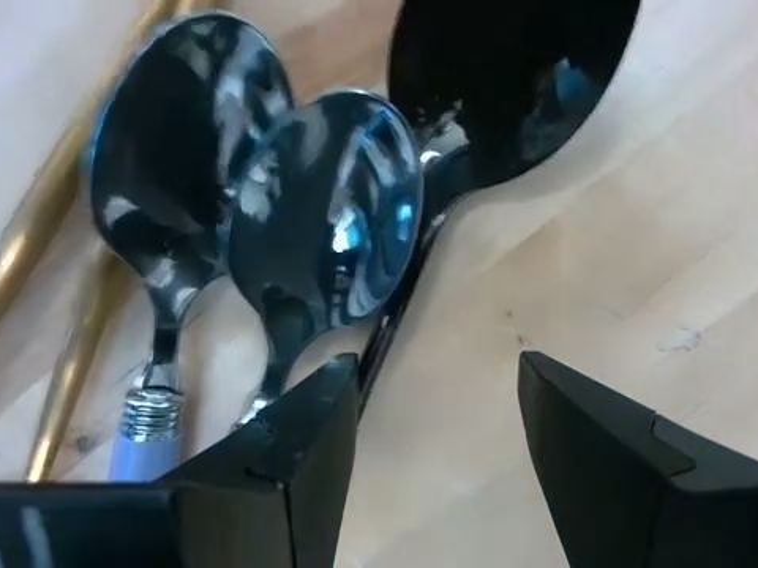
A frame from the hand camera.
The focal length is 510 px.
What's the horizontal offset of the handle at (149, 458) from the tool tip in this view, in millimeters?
61mm left

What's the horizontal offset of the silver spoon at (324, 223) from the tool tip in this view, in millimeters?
23mm left

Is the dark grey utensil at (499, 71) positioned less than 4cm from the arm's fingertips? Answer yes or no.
no

